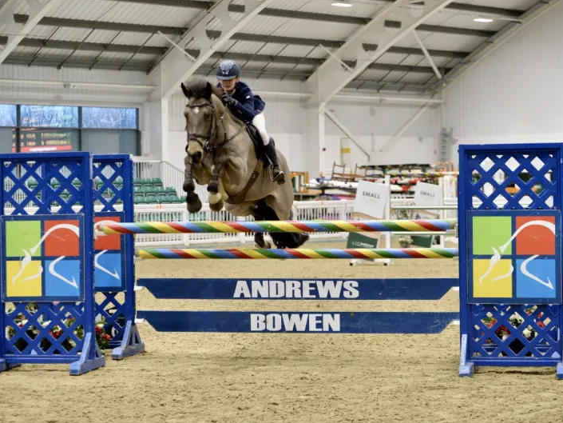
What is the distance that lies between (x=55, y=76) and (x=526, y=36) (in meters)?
17.1

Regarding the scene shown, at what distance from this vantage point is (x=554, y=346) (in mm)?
9507

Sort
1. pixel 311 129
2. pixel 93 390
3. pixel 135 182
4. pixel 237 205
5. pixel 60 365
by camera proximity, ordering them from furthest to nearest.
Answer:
pixel 311 129, pixel 135 182, pixel 237 205, pixel 60 365, pixel 93 390

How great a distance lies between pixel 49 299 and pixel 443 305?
6400 mm

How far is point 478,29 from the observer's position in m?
51.0

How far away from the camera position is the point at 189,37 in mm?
41071

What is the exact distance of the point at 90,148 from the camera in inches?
1715

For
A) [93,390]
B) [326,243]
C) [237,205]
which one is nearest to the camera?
[93,390]

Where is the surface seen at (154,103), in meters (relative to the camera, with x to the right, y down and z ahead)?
(-3.66, -3.11, 44.41)

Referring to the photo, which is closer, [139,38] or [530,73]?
[139,38]

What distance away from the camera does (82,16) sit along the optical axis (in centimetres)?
3805

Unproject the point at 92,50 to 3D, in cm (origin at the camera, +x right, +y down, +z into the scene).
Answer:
(-510, -432, 4144)

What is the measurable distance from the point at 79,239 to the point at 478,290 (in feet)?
8.40

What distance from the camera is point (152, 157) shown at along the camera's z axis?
146 ft

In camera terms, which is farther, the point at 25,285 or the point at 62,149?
the point at 62,149

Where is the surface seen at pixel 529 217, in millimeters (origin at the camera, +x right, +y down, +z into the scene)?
(1503, 34, 9326)

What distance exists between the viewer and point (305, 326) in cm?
1024

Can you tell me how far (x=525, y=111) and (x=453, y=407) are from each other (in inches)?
1774

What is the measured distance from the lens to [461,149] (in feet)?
31.1

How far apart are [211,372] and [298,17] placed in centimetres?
3343

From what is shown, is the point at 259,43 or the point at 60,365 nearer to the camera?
the point at 60,365

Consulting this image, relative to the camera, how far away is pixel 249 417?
297 inches

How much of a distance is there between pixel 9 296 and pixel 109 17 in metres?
29.2
